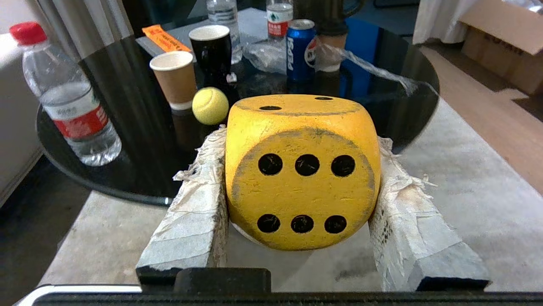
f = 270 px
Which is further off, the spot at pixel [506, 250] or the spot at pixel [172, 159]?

The spot at pixel [506, 250]

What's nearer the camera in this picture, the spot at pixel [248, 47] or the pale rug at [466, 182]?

The spot at pixel [248, 47]

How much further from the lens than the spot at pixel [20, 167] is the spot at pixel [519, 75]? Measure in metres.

About 0.487m

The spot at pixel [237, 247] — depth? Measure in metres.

About 0.800m

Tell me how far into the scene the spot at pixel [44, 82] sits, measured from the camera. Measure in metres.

About 0.350m

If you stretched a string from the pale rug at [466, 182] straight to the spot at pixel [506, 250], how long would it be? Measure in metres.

About 0.252m

